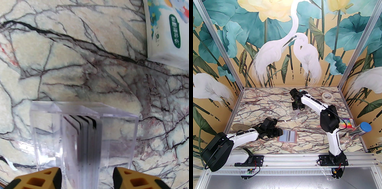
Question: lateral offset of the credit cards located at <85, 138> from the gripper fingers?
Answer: 0.5 centimeters to the left.

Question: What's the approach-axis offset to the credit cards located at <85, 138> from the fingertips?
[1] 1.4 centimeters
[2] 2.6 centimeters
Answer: [1] 1.4 centimeters

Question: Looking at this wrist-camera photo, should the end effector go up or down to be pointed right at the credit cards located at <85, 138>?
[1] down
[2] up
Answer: [2] up

